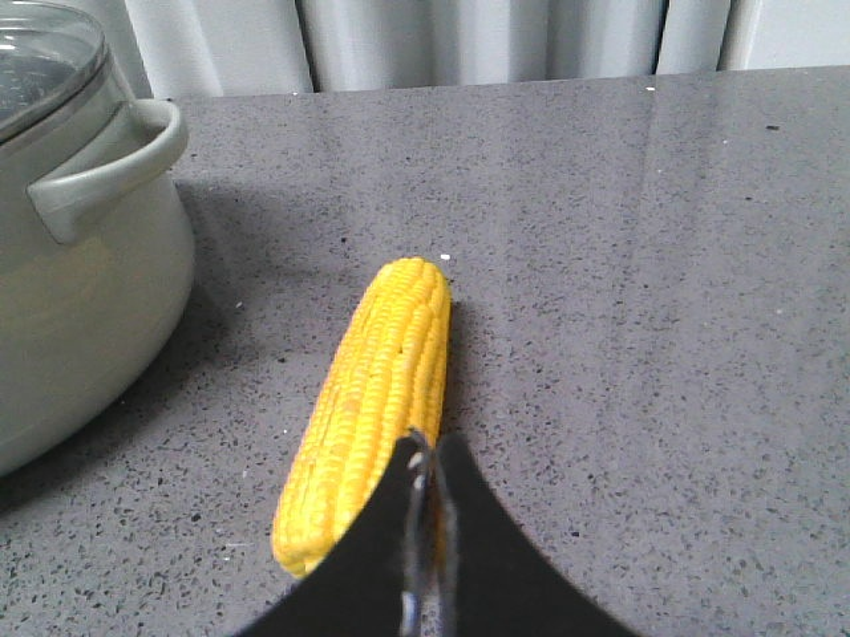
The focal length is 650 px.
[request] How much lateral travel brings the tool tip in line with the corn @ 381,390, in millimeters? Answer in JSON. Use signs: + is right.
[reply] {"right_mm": -17}
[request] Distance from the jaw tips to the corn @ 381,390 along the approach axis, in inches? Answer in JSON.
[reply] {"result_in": 4.7}
